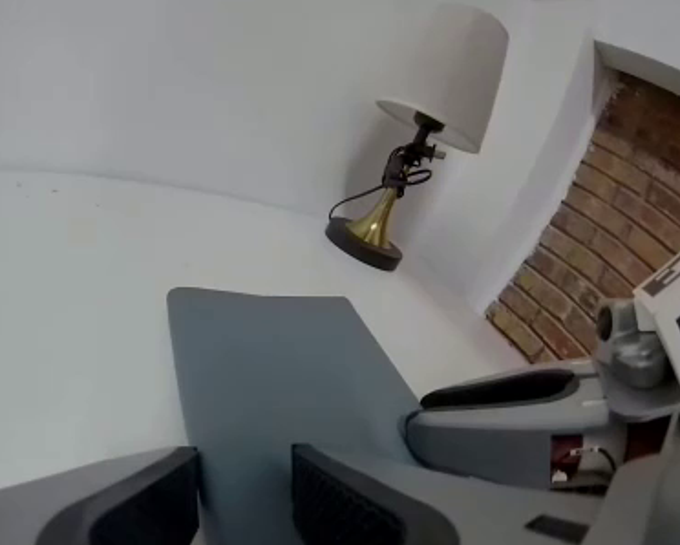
pixel (350, 165) depth	507 mm
pixel (240, 70) depth	321 mm
pixel (340, 395) depth	154 mm
pixel (465, 103) depth	330 mm
pixel (141, 196) depth	275 mm
